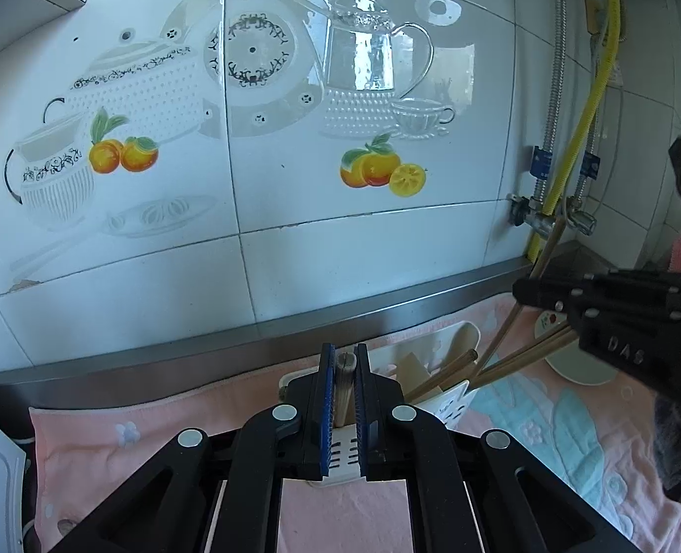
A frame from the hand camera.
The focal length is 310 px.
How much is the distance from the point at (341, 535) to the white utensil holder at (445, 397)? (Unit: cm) 18.2 centimeters
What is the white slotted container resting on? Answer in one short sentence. It is resting on a pink patterned cloth.
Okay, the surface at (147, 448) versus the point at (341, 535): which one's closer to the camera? the point at (341, 535)
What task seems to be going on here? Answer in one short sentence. The gripper seems to be putting a wooden utensil into a white container or taking it out.
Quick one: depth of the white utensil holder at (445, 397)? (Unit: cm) 22.5 centimeters
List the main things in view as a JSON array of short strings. ["black gripper", "white slotted container", "wooden utensils", "pink patterned cloth", "tiled wall with fruit and dish pictures", "yellow hose", "metal hoses", "second black robot arm or gripper"]
